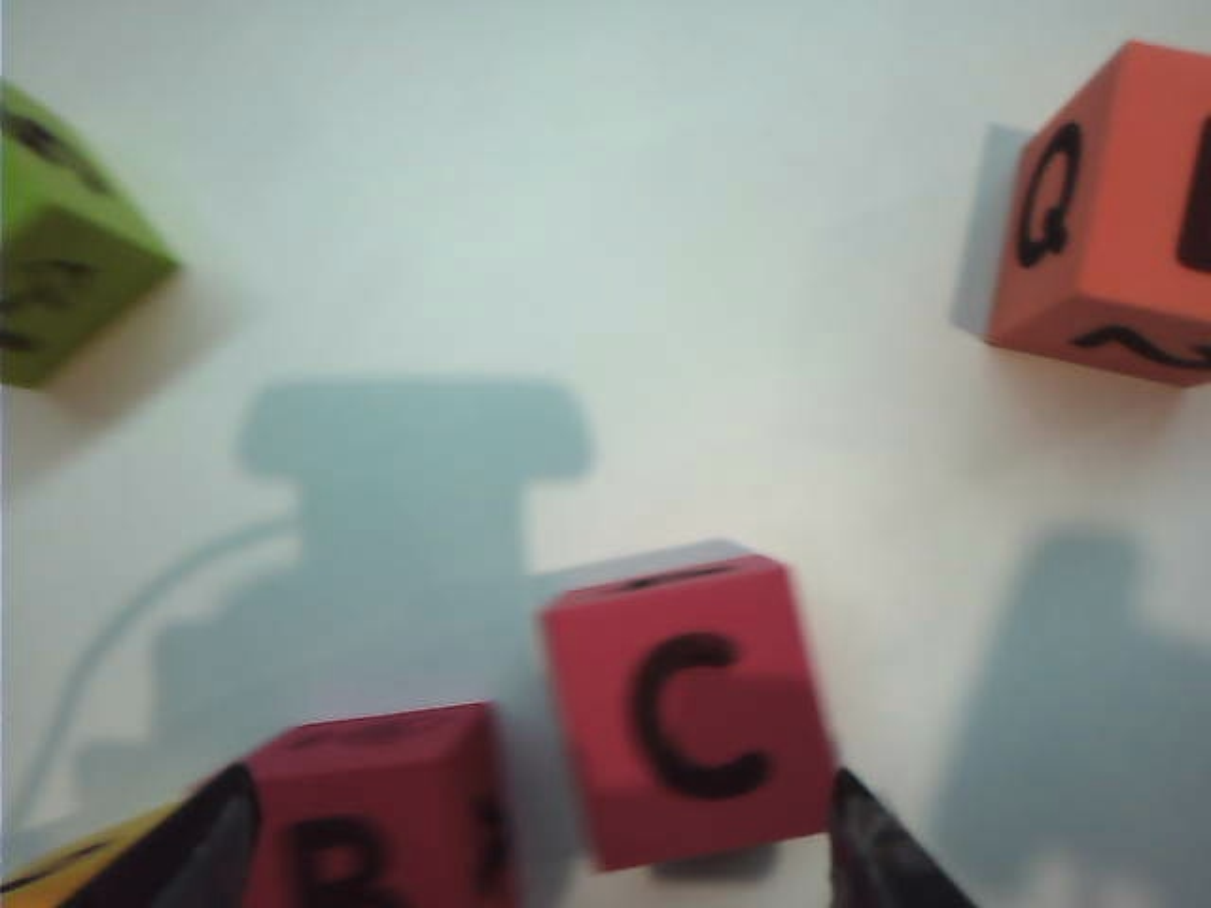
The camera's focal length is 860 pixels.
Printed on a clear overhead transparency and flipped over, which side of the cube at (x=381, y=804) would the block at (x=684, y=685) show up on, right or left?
left
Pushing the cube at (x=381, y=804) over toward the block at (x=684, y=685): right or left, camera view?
right
